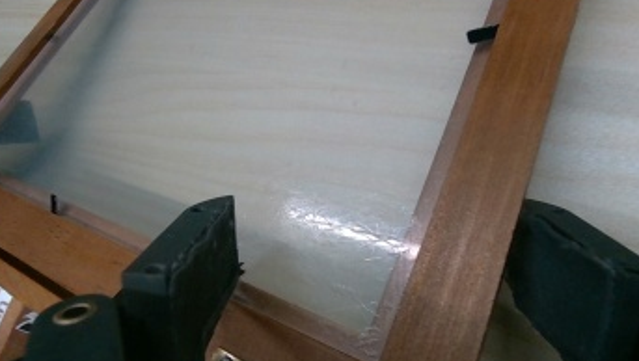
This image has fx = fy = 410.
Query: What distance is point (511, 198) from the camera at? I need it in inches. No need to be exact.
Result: Approximately 3 inches.
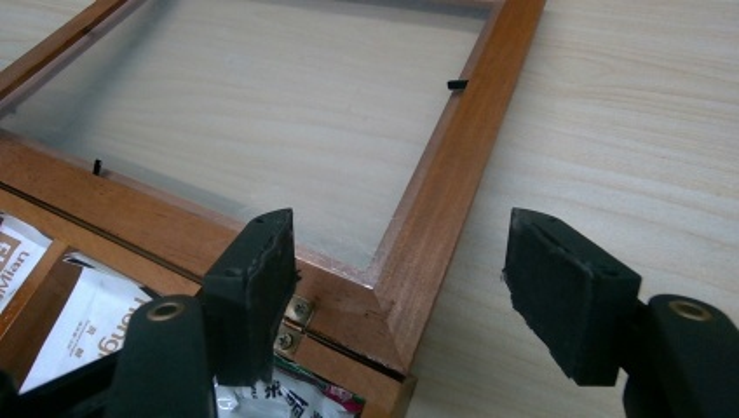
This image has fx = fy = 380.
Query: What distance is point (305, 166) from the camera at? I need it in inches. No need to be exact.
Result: Approximately 7 inches.
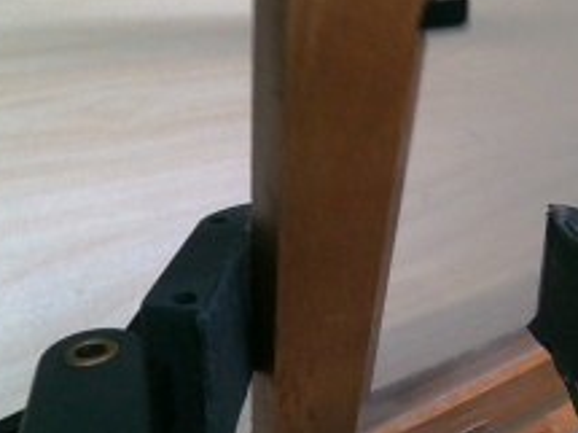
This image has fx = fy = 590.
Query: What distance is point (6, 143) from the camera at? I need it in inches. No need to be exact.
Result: Approximately 8 inches.
